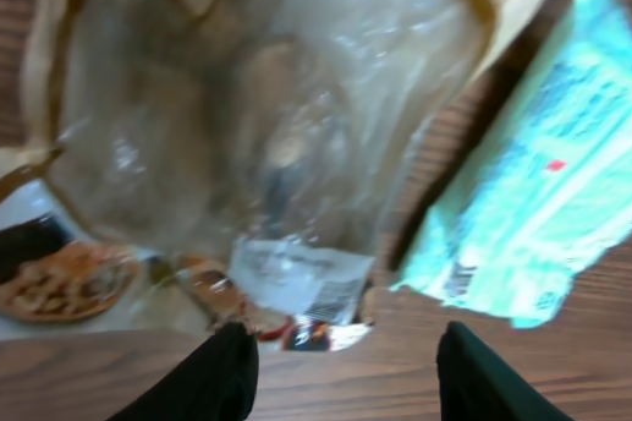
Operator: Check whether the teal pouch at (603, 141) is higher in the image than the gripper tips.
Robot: yes
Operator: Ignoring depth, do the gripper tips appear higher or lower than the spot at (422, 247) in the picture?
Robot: lower
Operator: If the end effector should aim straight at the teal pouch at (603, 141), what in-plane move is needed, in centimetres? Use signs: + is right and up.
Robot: 8.7, 3.5
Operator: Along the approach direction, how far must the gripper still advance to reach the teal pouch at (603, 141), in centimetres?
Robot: 5.2
